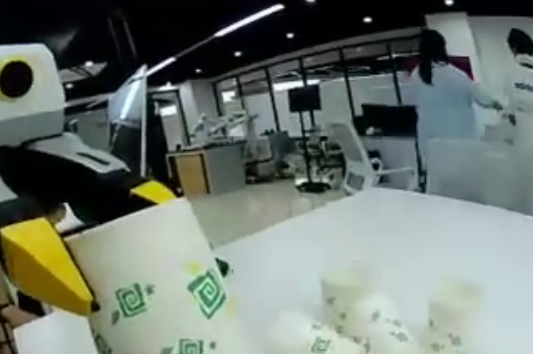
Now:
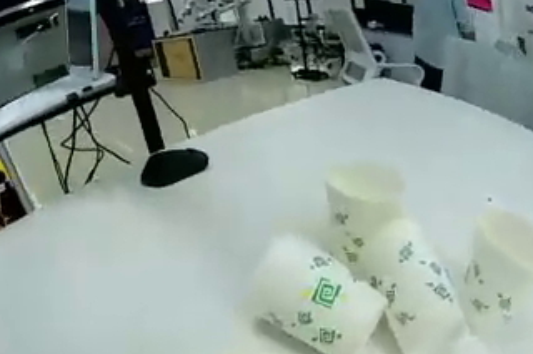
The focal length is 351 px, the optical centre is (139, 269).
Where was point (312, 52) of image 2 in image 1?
[315, 164]
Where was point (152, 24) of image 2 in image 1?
[166, 137]
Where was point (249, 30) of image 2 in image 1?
[256, 145]
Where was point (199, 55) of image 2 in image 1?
[209, 170]
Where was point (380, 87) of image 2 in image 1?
[376, 194]
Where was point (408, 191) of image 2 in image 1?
[389, 281]
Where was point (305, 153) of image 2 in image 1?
[306, 259]
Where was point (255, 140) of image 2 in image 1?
[265, 250]
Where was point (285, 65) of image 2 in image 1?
[290, 178]
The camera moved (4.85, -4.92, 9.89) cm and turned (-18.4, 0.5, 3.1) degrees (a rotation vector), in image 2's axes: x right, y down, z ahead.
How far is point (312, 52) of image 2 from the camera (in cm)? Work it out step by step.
Match in image 1: (315, 164)
Lens distortion: too large to triangulate
Depth by eye ≈ 387.2 cm
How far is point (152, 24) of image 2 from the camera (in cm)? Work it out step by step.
Match in image 1: (166, 137)
Lens distortion: too large to triangulate
Depth by eye ≈ 495.1 cm
